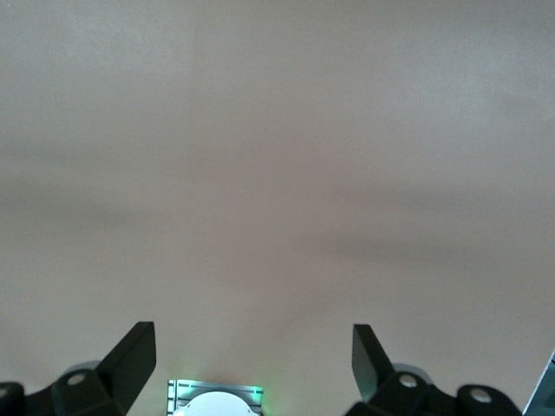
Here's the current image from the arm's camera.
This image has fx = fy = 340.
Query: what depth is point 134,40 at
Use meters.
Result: 0.486 m.
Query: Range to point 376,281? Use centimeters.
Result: 61.9 cm.
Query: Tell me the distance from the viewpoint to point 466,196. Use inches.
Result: 22.5 in.
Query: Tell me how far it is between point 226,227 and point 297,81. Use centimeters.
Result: 26.3 cm.
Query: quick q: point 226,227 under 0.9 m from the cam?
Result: Yes.
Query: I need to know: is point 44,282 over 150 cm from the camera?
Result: No.
